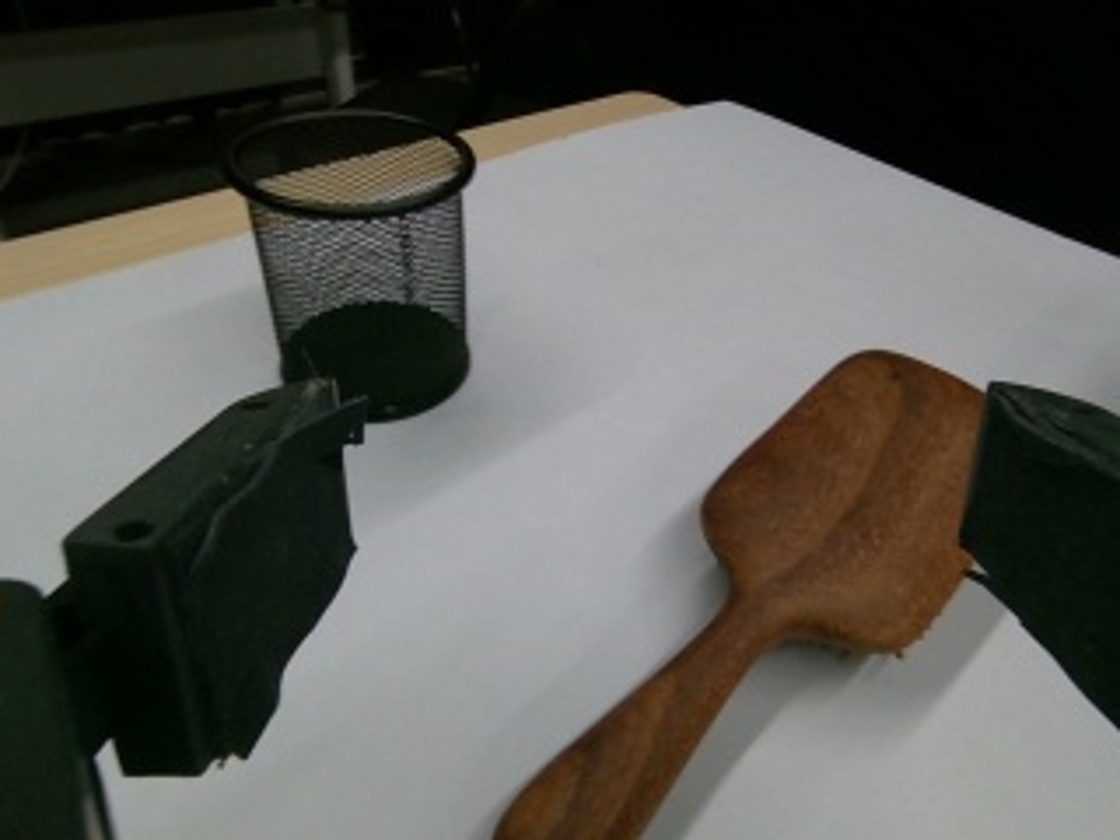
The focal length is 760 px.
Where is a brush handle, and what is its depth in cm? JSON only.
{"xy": [589, 799], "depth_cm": 19.0}
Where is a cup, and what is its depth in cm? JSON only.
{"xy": [348, 180], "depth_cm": 31.4}
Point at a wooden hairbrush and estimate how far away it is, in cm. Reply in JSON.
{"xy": [834, 509], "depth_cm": 24.8}
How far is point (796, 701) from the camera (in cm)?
24.2
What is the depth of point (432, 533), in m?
0.28
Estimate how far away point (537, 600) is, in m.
0.26
